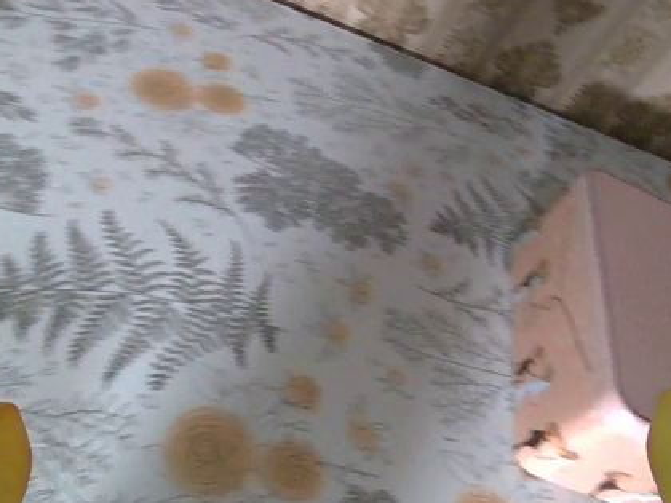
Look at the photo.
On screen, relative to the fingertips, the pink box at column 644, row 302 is higher.
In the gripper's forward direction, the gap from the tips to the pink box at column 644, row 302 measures 20.9 centimeters.
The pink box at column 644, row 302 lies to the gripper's right.
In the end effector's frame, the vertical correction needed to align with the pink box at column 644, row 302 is 12.4 centimeters down.
